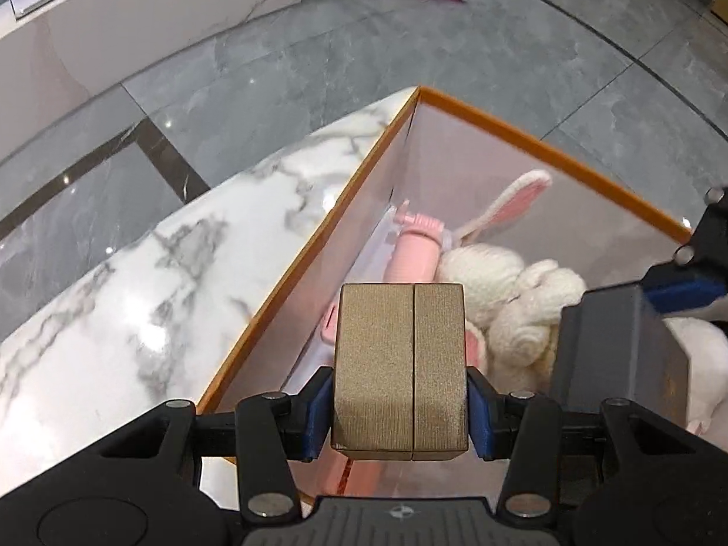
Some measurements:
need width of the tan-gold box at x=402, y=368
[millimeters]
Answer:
38
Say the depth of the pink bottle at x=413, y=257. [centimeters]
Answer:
24.5
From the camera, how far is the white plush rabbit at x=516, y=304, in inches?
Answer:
8.9
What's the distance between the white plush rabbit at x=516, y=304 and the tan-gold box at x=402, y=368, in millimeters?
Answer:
120
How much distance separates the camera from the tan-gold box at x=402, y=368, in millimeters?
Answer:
124
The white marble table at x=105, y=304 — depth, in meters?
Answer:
0.239
